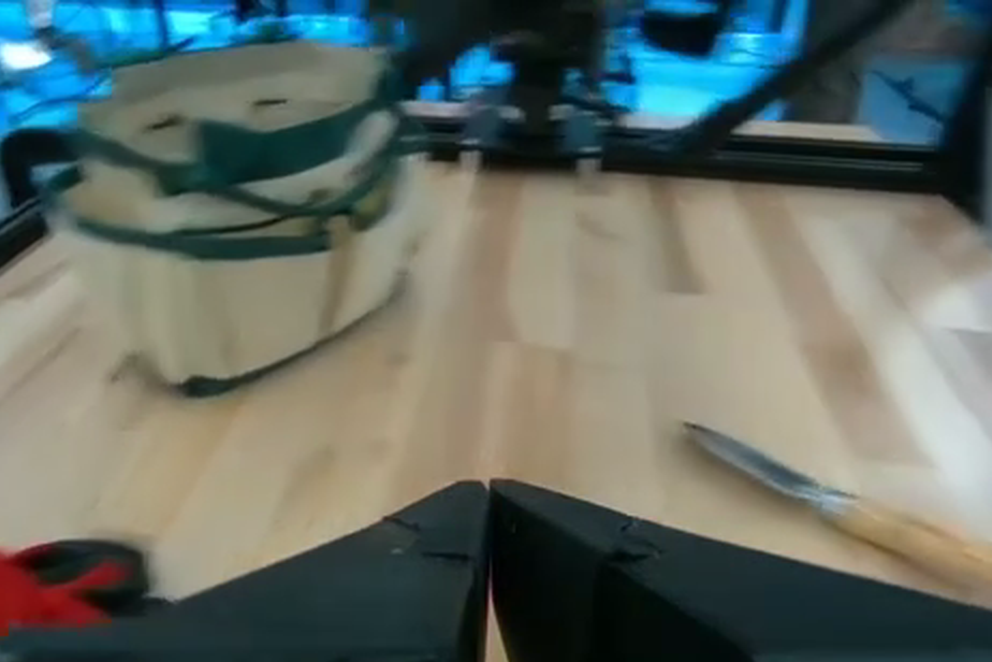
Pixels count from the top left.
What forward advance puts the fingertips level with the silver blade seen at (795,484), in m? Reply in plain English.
Depth-wise, along the approach, the silver blade seen at (795,484) lies in front of the fingers by 0.188 metres.
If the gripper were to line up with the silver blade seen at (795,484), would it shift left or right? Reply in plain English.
To center on the silver blade seen at (795,484), the arm must translate right.
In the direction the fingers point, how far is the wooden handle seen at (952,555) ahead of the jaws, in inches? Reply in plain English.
The fingertips would come level with the wooden handle seen at (952,555) after a forward move of 5.5 inches.
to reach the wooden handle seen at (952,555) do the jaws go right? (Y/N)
Y
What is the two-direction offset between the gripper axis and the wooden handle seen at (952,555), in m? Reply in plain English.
To line the gripper up with the wooden handle seen at (952,555) in its own frame, it should move 0.200 metres to the right and 0.099 metres down.
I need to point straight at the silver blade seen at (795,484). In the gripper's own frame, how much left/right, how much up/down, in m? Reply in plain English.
The alignment correction needed for the silver blade seen at (795,484) in gripper coordinates is 0.159 metres to the right and 0.092 metres down.
